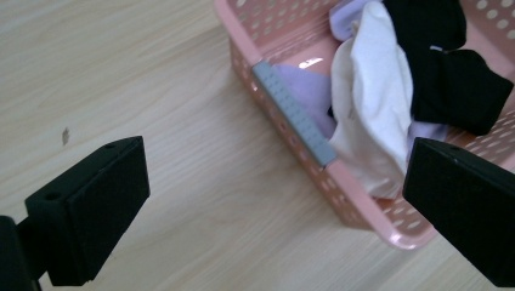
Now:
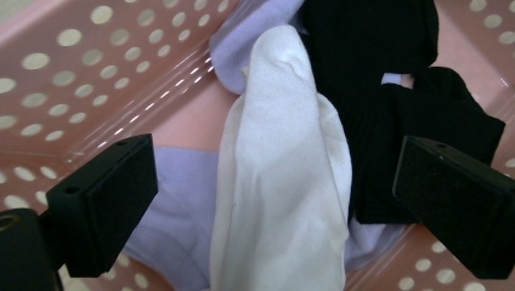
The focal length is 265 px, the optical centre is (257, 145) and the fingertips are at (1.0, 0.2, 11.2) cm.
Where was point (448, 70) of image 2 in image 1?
[473, 52]
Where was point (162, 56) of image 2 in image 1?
[301, 16]
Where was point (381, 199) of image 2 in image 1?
[432, 106]
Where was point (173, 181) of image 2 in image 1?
[298, 85]
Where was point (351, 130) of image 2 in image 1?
[413, 65]
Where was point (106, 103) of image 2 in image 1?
[279, 29]
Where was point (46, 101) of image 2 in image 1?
[260, 13]
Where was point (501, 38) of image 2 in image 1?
[508, 35]
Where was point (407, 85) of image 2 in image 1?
[447, 53]
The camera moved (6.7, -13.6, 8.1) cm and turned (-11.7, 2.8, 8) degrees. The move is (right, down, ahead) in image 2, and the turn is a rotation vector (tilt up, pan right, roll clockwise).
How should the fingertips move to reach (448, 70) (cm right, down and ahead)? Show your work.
Same point in image 1: (473, 52)
Lens distortion: small
Without the rotation = (473, 52) rotated by (11.7, -2.8, -8) degrees = (455, -41)
Disparity in y = -41 - 70 = -111 px
Pixels from centre = -41 - 145 = -186 px
Depth = (focal length * move down - pixels from centre * move ahead) / disparity = (265 * (-13.6) - (-186) * 8.1) / (-111) = (-3604 - (-1506.6)) / (-111) = -2097.4 / (-111) = 18.9 cm
Right of the camera: about 13.8 cm
Down from the camera: about -5.4 cm
From the fingertips = (right, down, depth) - fingertips = (13.8, -5.4, 18.9) - (1.0, 0.2, 11.2) = (12.8, -5.6, 7.7) cm
Would closing now pinch that exact spot? no
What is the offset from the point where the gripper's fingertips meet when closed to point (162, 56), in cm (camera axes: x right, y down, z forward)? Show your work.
Same point in image 1: (301, 16)
Lens distortion: small
Without the rotation = (301, 16) rotated by (11.7, -2.8, -8) degrees = (268, -63)
Disparity in y = -63 - 56 = -119 px
Pixels from centre = -63 - 145 = -208 px
Depth = (focal length * move down - pixels from centre * move ahead) / disparity = (265 * (-13.6) - (-208) * 8.1) / (-119) = (-3604 - (-1684.8)) / (-119) = -1919.2 / (-119) = 16.1 cm
Right of the camera: about -5.9 cm
Down from the camera: about -5.5 cm
From the fingertips = (right, down, depth) - fingertips = (-5.9, -5.5, 16.1) - (1.0, 0.2, 11.2) = (-6.9, -5.7, 4.9) cm
Would closing now pinch that exact spot? no
